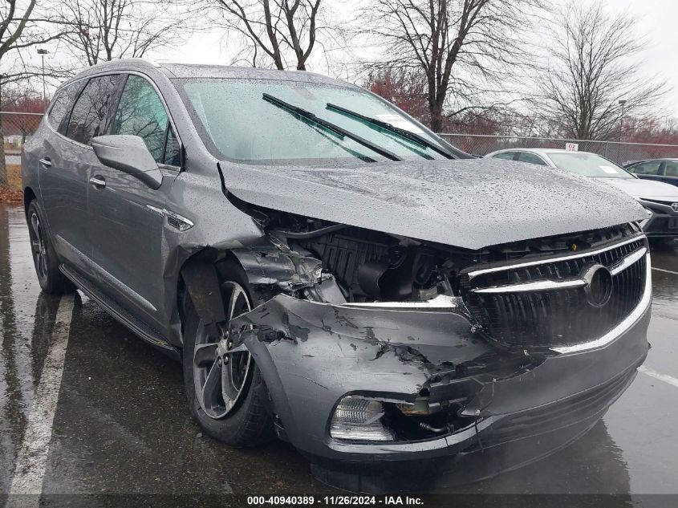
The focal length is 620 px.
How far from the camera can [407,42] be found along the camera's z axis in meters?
21.1

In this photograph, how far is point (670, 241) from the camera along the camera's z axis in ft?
34.8

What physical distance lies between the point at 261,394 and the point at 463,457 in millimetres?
834

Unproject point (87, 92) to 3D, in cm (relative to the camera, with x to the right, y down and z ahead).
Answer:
(-187, -119, 461)

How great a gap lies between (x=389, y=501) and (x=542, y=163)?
813 cm

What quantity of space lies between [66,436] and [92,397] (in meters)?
0.47

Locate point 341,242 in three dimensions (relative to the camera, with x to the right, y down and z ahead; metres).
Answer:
(0.01, -0.04, 2.45)

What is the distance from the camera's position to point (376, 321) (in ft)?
7.07

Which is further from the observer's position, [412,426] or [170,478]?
[170,478]

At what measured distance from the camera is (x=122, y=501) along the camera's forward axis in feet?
8.14

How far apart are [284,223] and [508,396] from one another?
1123 mm

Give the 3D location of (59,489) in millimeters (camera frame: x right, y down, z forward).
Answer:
(-1146, 965, 2557)

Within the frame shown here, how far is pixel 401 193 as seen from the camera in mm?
2414

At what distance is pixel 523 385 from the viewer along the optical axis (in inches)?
84.4

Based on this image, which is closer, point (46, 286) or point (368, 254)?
point (368, 254)

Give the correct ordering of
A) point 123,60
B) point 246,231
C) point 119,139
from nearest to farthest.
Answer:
1. point 246,231
2. point 119,139
3. point 123,60

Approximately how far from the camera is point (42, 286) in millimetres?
5688

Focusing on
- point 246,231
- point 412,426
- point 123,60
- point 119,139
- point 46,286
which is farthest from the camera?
point 46,286

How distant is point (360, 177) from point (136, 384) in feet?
6.42

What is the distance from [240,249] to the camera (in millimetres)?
2639

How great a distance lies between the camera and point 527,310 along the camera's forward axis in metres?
2.20

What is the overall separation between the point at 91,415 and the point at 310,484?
1335 mm
